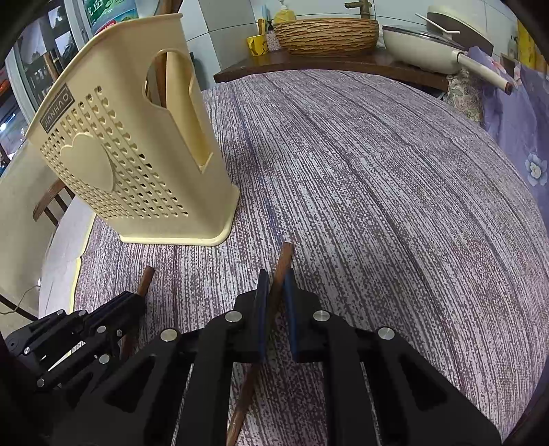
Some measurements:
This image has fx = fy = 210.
Estimate the camera's range to the point at (304, 318). (Unit: cm) -> In this image, the depth of the point at (304, 318) is roughly 7.7 centimetres.
What distance separates the point at (355, 224) from the camera in cm? -> The point at (355, 224) has a depth from the camera of 14.3 centimetres.
Could you work out the distance between the point at (444, 266) and the table at (395, 178) in cm? -> The point at (444, 266) and the table at (395, 178) sit about 8.6 centimetres from each other.
Estimate the camera's range to the table at (395, 178). (Unit: cm) -> The distance from the camera to the table at (395, 178) is 16.0 centimetres.
Tell me the distance from the viewpoint to the point at (327, 246). (Unit: cm) -> The point at (327, 246) lies at roughly 13.6 centimetres from the camera.
What distance separates the holder at (130, 154) from the camera in cm? -> Along the camera's viewing axis, the holder at (130, 154) is 8.5 centimetres out.
Which is at less depth: the point at (288, 358) or the point at (246, 268)? -> Of the point at (288, 358) and the point at (246, 268), the lower depth value goes to the point at (288, 358).
